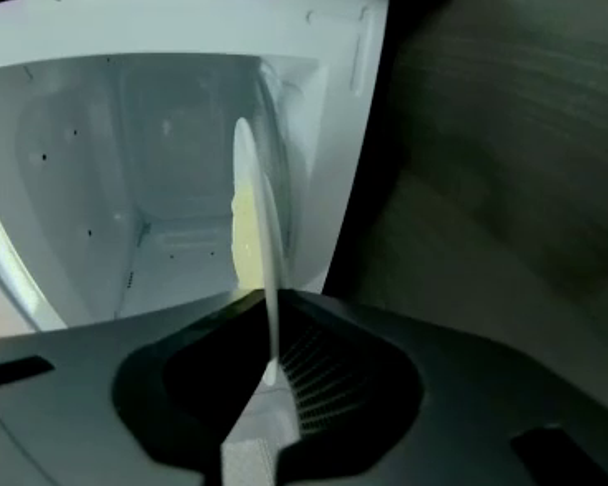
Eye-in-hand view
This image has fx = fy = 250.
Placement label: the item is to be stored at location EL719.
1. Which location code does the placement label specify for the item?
Location EL719
2. For this photo, is the point at (149, 162) or the point at (185, 214) closer to the camera? Answer in a sentence.
The nearer one is the point at (149, 162).
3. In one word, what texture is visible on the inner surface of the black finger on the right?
Ridged
4. Any idea how far the point at (149, 162) is from the point at (57, 288)? Answer in a sentence.
They're about 22.9 cm apart.
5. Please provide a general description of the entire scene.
A gripper with dark fingers holds a thin, flat object nearly edge-on, with something yellow along its left side. Beyond it is the open interior of a pale, box-like enclosure with several small dark spots on its surfaces. A dim, dark area occupies the right side of the view.
6. Distance between the point at (185, 214) and the point at (146, 222) please
Answer in a sentence.
It comes to 7.2 cm.
7. Compute the depth of the point at (161, 199) in camera coordinates. Answer in a sentence.
It's roughly 37.8 cm from the lens.
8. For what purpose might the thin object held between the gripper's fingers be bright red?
The thin object held by the gripper is white, not bright red.
